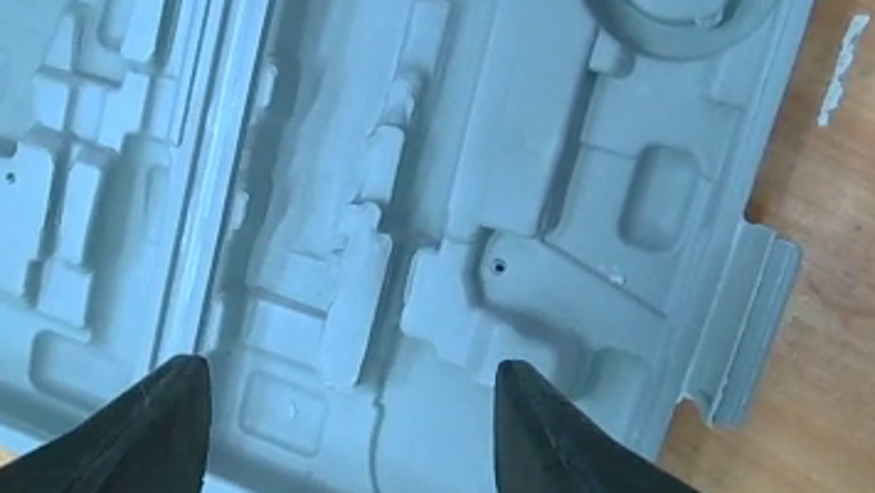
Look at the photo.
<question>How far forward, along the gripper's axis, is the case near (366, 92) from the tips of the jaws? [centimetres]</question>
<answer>10.8 cm or so.</answer>
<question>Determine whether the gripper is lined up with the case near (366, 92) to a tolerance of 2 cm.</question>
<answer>No</answer>
